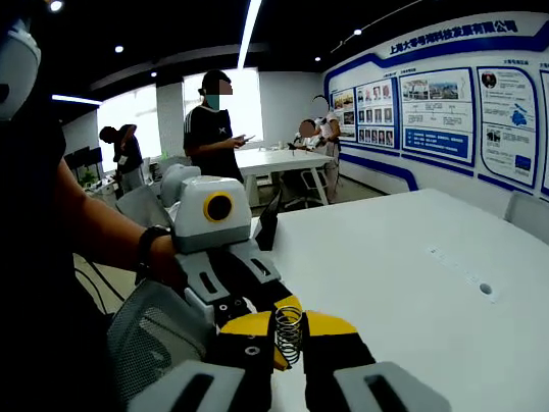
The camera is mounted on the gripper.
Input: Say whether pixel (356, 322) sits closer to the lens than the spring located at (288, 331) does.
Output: no
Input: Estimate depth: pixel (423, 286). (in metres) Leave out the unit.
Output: 0.38
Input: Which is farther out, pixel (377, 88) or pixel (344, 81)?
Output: pixel (344, 81)
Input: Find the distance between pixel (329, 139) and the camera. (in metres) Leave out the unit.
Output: 2.49
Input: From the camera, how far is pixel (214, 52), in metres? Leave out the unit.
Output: 3.32
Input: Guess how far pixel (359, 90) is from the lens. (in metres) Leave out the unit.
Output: 3.18
